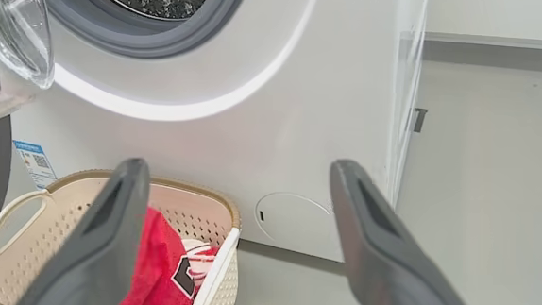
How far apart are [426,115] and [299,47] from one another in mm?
542

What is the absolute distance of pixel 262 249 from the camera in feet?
2.194

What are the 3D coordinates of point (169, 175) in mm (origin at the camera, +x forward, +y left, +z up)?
(599, 137, -30)

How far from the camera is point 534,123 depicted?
87.2 centimetres

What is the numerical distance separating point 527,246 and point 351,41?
0.412 meters

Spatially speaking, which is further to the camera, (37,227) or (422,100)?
(422,100)

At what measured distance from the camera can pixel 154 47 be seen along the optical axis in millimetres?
514

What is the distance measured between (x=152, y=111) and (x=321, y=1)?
24.5 centimetres

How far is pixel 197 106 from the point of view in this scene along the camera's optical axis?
533 mm

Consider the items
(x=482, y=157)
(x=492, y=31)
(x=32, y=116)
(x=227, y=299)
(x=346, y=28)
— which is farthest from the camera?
(x=492, y=31)

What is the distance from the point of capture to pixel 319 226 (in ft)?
1.904

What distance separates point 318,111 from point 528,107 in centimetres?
61.2

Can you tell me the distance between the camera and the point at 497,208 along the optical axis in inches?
27.80

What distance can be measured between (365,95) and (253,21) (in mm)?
132

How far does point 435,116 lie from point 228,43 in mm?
557

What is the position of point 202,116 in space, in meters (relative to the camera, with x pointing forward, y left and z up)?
(0.525, 0.081, 0.041)

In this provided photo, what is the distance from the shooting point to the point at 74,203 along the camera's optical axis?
23.56 inches

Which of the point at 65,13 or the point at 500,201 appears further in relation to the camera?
the point at 500,201

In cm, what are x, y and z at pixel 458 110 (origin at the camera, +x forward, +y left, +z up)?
(92.5, -35.3, 7.9)

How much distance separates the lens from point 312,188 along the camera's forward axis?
0.547 meters

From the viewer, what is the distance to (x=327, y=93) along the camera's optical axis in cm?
46.5

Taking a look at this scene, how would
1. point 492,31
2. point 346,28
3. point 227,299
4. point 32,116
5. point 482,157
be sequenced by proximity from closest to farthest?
point 346,28, point 227,299, point 32,116, point 482,157, point 492,31

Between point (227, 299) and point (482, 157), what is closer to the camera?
point (227, 299)
